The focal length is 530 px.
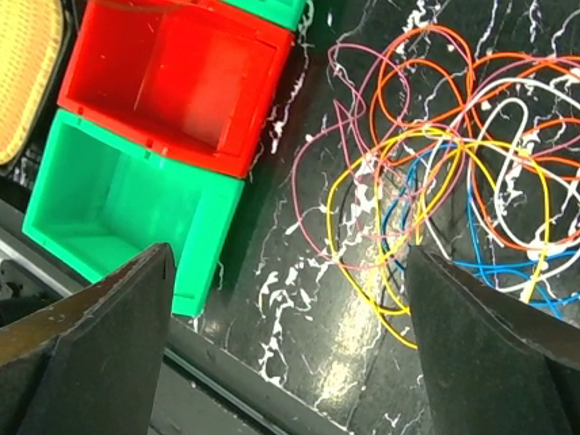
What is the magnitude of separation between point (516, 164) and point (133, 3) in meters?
0.348

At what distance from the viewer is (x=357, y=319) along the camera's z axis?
15.72 inches

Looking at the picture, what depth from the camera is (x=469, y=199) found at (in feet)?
1.163

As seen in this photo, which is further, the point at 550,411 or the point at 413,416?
the point at 413,416

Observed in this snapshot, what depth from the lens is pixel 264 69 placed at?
1.311 ft

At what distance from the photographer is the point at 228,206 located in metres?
0.422

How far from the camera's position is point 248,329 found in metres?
0.450

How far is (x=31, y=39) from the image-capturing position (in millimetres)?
545

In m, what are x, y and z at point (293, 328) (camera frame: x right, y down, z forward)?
(0.003, 0.088, 0.428)

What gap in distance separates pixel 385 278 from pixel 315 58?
18.1 cm

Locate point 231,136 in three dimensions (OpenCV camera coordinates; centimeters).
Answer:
(-4.5, -6.3, 40.7)

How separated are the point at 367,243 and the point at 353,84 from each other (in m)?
0.121

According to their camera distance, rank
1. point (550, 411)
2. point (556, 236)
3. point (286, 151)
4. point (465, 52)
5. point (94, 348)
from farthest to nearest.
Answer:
point (286, 151) → point (465, 52) → point (556, 236) → point (94, 348) → point (550, 411)

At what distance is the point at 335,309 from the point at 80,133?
27.5 cm

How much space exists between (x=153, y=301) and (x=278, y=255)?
31.0 cm

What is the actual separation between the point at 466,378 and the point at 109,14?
0.453 meters

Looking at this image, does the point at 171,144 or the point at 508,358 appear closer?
the point at 508,358

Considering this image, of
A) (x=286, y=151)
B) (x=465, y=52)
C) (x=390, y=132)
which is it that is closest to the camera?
(x=465, y=52)

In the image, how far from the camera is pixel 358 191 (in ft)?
1.308

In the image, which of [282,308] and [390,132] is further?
[282,308]

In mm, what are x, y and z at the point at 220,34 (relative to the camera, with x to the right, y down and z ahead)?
(-62, -163, 465)

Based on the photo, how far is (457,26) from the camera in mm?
361

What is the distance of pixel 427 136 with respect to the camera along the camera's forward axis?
14.46 inches
